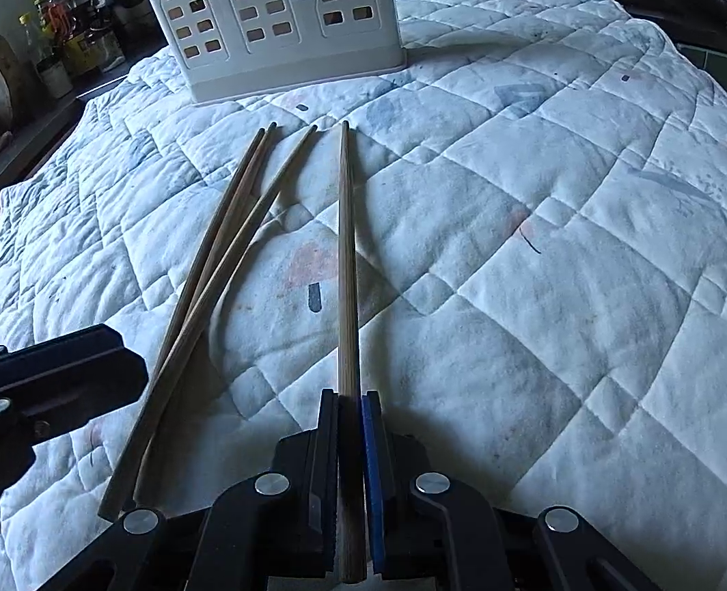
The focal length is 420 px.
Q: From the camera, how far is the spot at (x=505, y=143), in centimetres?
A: Close to 21.2 cm.
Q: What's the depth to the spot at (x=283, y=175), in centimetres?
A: About 21.9 cm.
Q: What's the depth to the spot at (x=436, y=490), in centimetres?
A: It's roughly 7.7 cm from the lens.
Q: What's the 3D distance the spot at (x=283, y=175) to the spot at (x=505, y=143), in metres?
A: Estimated: 0.123 m.
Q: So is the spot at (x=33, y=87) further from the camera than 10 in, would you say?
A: Yes
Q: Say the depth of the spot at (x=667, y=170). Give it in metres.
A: Roughly 0.180 m.
